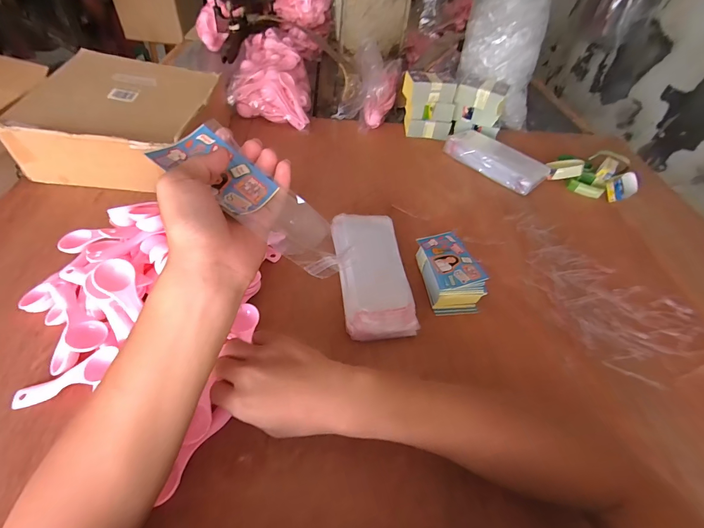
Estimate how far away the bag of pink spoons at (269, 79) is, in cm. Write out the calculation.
Edges: (272, 29), (272, 122)
Actual size ≈ 21.7 cm
Size in pixels = 122 − 29 = 93 px
Focal length ≈ 330 px
Distance = focal length × actual size / size in pixels = 330 × 21.7 / 93 = 77.0 cm
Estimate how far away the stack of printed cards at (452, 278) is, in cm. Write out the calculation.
Edges: (451, 231), (451, 314)
Actual size ≈ 11.4 cm
Size in pixels = 314 − 231 = 83 px
Distance = focal length × actual size / size in pixels = 330 × 11.4 / 83 = 45.3 cm
